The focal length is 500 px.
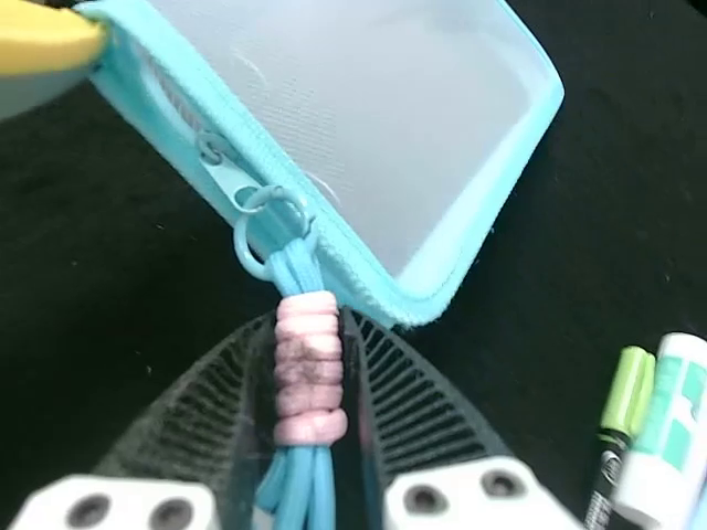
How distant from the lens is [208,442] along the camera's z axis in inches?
3.45

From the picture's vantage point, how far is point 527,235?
0.241m

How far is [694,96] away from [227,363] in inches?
13.25

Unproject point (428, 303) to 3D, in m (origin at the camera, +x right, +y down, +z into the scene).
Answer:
(0.027, 0.014, 0.165)

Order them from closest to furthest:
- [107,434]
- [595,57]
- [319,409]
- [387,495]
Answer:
[387,495] < [319,409] < [107,434] < [595,57]

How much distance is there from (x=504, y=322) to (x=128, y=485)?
17.7cm

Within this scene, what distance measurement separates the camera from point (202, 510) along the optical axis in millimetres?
72

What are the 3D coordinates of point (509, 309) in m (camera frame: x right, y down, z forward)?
(0.072, 0.022, 0.223)

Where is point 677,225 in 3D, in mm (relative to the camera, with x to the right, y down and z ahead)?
(173, -18, 262)

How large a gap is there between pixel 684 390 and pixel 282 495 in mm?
195

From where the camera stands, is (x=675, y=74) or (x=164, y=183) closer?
(x=164, y=183)

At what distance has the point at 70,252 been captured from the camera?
19.3 cm

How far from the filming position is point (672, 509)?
0.633 ft

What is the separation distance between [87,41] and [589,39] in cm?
29.0

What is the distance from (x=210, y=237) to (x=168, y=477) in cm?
13.6

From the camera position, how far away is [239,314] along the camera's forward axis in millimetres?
195

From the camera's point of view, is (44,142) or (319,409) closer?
(319,409)

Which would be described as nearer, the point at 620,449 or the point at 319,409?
the point at 319,409

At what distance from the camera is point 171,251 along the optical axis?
201 mm

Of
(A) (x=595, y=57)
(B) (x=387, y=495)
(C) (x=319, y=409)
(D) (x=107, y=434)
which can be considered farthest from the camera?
(A) (x=595, y=57)

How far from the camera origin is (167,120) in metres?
0.144

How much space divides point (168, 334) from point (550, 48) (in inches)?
10.46

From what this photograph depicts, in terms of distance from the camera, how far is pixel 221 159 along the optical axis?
0.139 m
